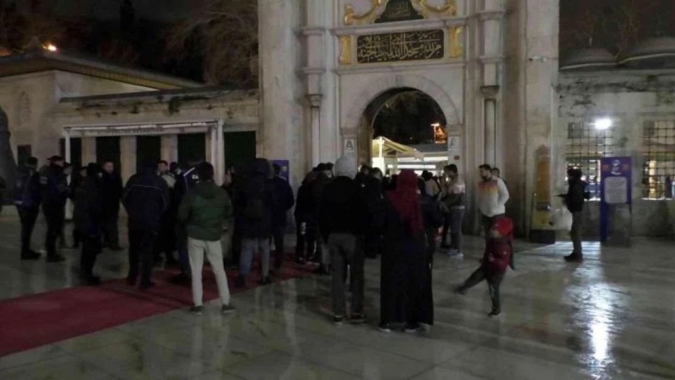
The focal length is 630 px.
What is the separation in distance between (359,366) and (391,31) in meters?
10.5

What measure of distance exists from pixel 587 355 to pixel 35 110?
17.1 m

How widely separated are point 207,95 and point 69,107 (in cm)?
465

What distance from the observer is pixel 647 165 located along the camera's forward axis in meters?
13.5

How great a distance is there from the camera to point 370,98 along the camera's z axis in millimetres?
14516

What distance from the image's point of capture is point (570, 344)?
18.6 ft

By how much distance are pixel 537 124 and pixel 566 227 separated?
86.3 inches

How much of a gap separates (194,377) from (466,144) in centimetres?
1005

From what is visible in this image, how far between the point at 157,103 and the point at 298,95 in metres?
4.15

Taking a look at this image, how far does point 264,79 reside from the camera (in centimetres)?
1484

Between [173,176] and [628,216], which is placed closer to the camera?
[173,176]

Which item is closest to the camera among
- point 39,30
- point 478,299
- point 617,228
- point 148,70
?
point 478,299

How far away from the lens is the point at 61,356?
5.29m

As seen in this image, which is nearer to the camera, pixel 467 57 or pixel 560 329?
pixel 560 329

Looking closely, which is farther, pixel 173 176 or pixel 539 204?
pixel 539 204

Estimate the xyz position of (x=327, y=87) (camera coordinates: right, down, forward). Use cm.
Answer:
(-23, -238, 1470)

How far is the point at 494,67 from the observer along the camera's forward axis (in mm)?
13180

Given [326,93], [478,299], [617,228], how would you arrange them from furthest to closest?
1. [326,93]
2. [617,228]
3. [478,299]

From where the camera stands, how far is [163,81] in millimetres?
21328

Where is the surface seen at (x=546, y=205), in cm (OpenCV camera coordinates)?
(410, 31, 1233)

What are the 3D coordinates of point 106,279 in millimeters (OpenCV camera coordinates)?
(-3207, 1239, 8734)

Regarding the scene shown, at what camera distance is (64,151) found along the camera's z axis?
17688 millimetres

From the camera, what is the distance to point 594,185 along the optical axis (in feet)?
45.2
